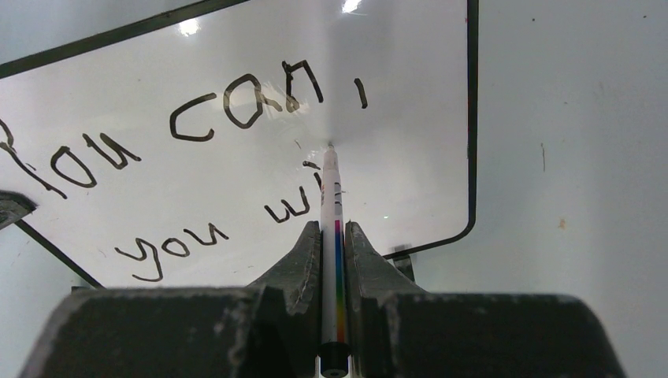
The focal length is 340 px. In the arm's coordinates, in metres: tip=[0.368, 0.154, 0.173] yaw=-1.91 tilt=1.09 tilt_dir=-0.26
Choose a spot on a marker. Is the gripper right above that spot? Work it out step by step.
Marker: pixel (335, 350)
Going straight down, the gripper lands at: (335, 229)
Error right in the image ≈ 0.009 m
Error up in the image ≈ -0.036 m
Image right, in the arm's axes = (cos(yaw), sin(yaw)) = (cos(-1.91), sin(-1.91)) = (-0.333, -0.943)
Image up, in the arm's axes = (-sin(yaw), cos(yaw)) = (0.943, -0.333)
Move = error right × image right + error up × image up = 0.009 × (-0.333, -0.943) + (-0.036) × (0.943, -0.333) = (-0.037, 0.004) m
Goal = tip + move = (0.368, 0.154) + (-0.037, 0.004) = (0.331, 0.158) m
Length of the move = √((-0.037)² + 0.004²) = 0.037 m
Lined up (within 0.02 m)? 0.037 ≥ 0.02, so no
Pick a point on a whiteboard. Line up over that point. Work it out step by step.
Whiteboard: pixel (168, 131)
Going straight down, the gripper lands at: (335, 229)
Error right in the image ≈ -0.097 m
Error up in the image ≈ 0.057 m
Image right, in the arm's axes = (cos(yaw), sin(yaw)) = (cos(-1.91), sin(-1.91)) = (-0.333, -0.943)
Image up, in the arm's axes = (-sin(yaw), cos(yaw)) = (0.943, -0.333)
Move = error right × image right + error up × image up = -0.097 × (-0.333, -0.943) + 0.057 × (0.943, -0.333) = (0.086, 0.072) m
Goal = tip + move = (0.368, 0.154) + (0.086, 0.072) = (0.454, 0.226) m
Length of the move = √(0.086² + 0.072²) = 0.112 m
Lined up to begin with (within 0.02 m)? 0.112 ≥ 0.02, so no
